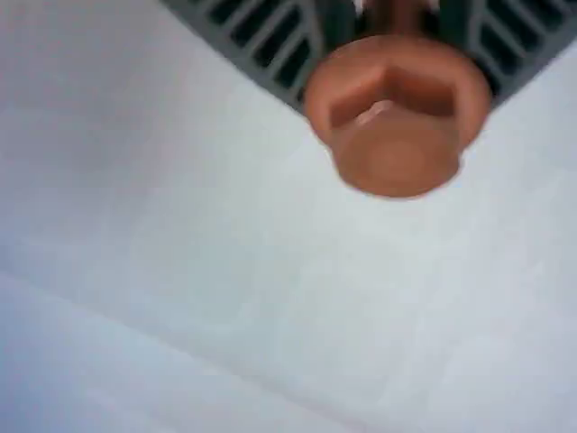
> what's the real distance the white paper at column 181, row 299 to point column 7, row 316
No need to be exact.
13 centimetres.
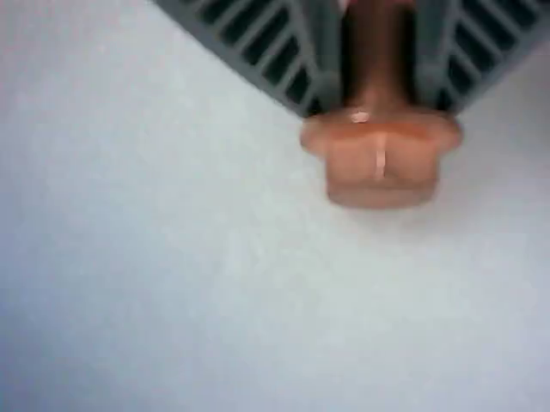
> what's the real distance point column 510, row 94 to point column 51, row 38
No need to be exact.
18 centimetres.
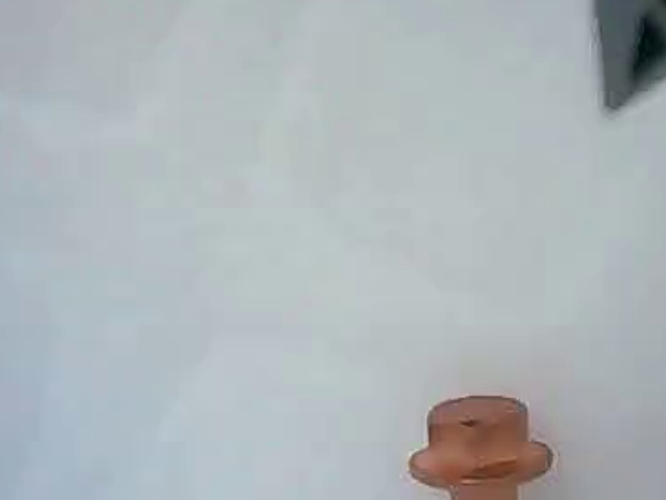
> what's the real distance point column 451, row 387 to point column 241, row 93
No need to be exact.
13 centimetres.
